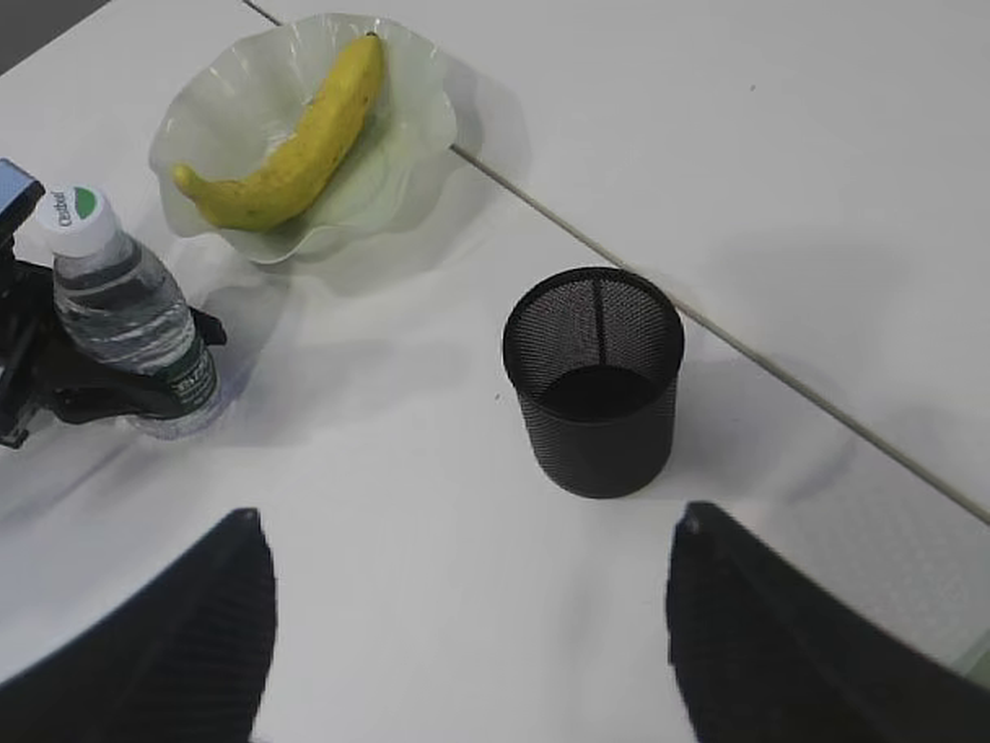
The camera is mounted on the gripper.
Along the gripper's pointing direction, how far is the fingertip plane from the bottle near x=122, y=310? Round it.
The approach depth from the fingertips to the bottle near x=122, y=310 is about 29 cm.

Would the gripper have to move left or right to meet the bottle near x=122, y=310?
Relative to my fingers, the bottle near x=122, y=310 is on my left.

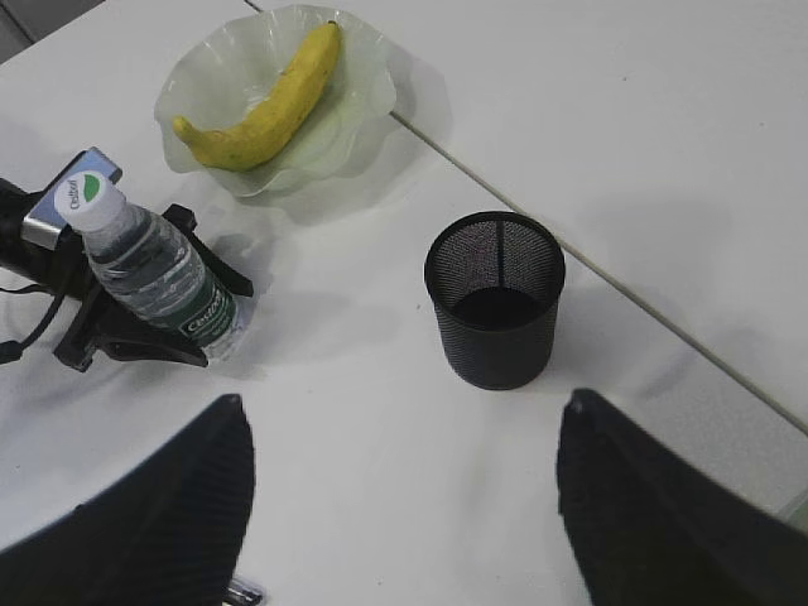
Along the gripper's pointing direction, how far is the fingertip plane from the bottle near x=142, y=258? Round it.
The approach depth from the fingertips to the bottle near x=142, y=258 is about 27 cm.

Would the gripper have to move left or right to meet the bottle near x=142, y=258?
Relative to my fingers, the bottle near x=142, y=258 is on my left.

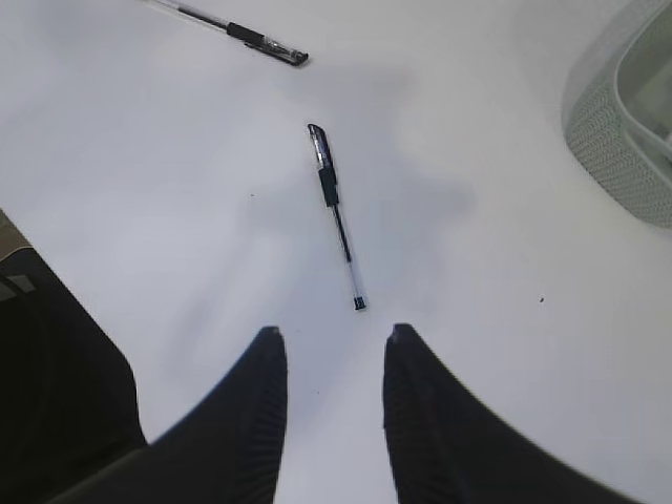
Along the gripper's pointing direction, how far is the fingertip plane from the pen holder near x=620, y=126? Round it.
The approach depth from the fingertips to the pen holder near x=620, y=126 is about 25 cm.

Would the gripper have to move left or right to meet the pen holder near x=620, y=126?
Relative to my fingers, the pen holder near x=620, y=126 is on my right.

